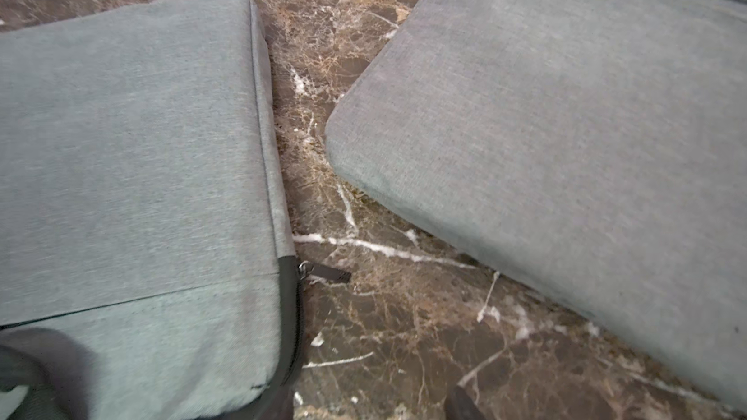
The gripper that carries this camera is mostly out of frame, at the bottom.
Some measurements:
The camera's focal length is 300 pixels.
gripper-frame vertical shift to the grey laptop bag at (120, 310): 1.0 inches down
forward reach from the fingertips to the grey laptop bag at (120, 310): 2.8 inches
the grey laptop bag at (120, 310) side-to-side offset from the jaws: 5.5 inches left
